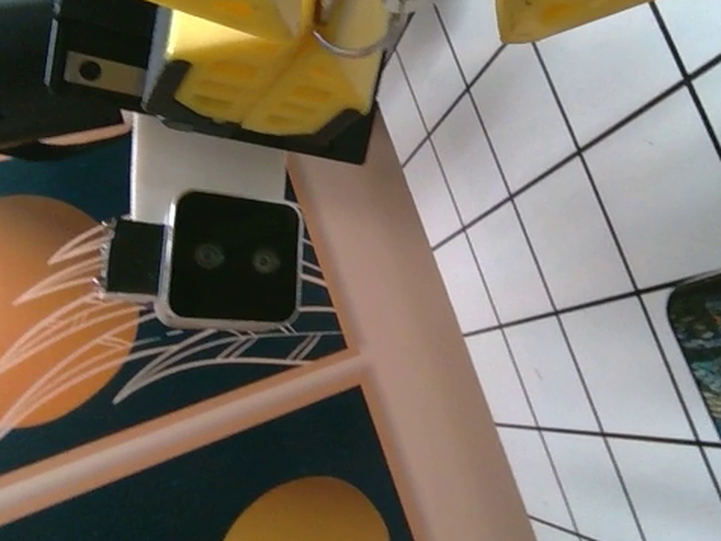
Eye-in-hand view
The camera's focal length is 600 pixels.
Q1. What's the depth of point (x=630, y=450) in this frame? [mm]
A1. 433

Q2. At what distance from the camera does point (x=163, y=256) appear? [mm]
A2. 191

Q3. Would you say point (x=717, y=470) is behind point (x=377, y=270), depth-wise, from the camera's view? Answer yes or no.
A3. No

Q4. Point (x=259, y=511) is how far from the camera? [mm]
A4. 646

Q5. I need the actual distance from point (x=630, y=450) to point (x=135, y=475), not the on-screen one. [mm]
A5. 470

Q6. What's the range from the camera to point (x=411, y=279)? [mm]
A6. 720

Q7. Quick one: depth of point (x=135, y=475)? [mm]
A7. 626

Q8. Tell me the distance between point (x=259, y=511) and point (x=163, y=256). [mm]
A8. 523

